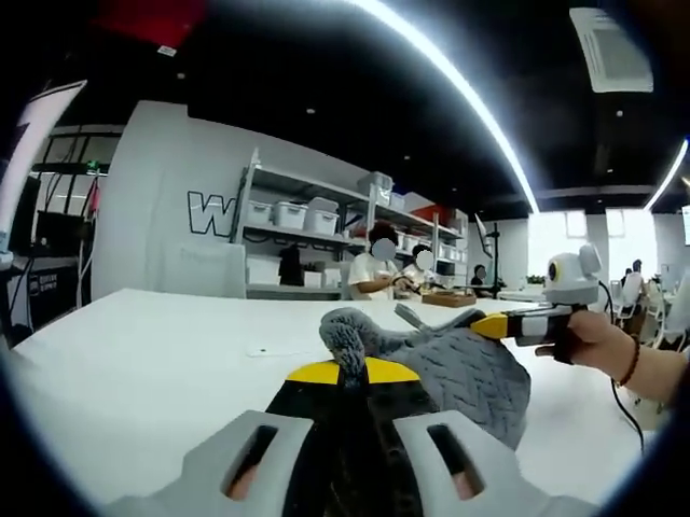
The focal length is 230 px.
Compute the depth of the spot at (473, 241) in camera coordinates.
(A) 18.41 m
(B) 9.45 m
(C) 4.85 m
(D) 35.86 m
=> C
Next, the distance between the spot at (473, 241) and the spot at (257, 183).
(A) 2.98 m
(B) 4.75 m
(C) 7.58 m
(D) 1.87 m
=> B
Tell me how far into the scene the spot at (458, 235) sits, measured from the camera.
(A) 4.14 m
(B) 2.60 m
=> A
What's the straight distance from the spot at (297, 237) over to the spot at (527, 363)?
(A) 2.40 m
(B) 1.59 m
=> A
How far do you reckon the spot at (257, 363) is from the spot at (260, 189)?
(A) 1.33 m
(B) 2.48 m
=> B
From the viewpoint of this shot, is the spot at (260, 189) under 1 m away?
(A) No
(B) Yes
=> A
